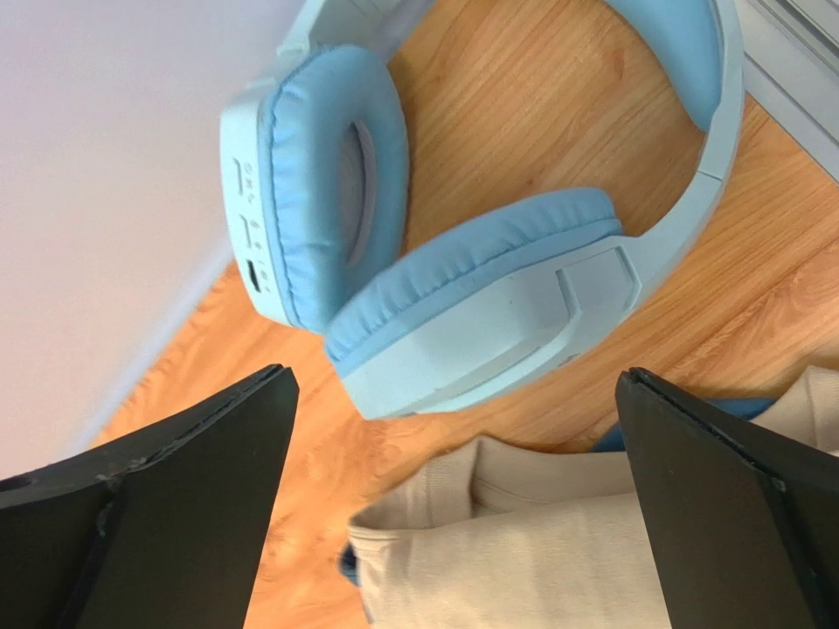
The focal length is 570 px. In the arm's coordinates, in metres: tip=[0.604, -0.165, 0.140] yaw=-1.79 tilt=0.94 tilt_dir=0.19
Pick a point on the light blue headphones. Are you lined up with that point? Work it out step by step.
Light blue headphones: pixel (448, 321)
Spot straight below the gripper: (467, 373)
Gap right in the picture ≈ -0.004 m
Gap up in the picture ≈ 0.014 m
Picture right, in the arm's axes = (cos(yaw), sin(yaw)) = (cos(-1.79), sin(-1.79)) = (-0.217, -0.976)
Picture up, in the arm's axes = (-sin(yaw), cos(yaw)) = (0.976, -0.217)
Move = gap right · picture right + gap up · picture up = -0.004 · (-0.217, -0.976) + 0.014 · (0.976, -0.217) = (0.015, 0.001) m
Goal = tip + move = (0.604, -0.165) + (0.015, 0.001) = (0.619, -0.164) m
Distance to move = √(0.015² + 0.001²) = 0.015 m
Lined up (within 0.02 m)? 0.015 < 0.02, so yes
